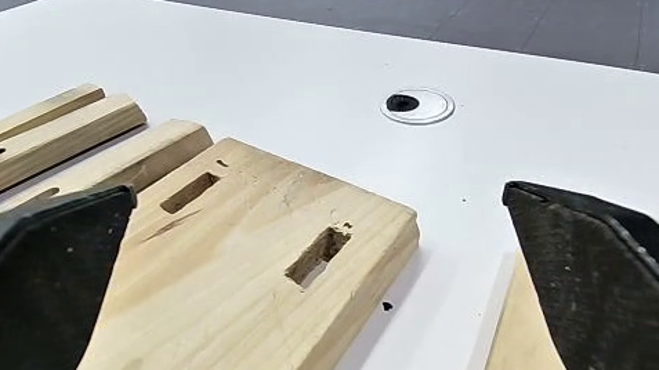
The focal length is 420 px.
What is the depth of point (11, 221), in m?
0.065
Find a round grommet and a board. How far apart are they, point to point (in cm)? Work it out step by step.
Round grommet: at (415, 104), depth ≈ 33.6 cm
Board: at (259, 261), depth ≈ 18.9 cm
Offset across the image ≈ 14.4 cm
Depth offset = 33.6 - 18.9 = 14.7 cm
Straight-line distance = √(offset across the image² + depth offset²) = √(14.4² + 14.7²) = 20.6 cm
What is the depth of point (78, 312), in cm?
7.5
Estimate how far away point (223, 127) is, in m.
0.336
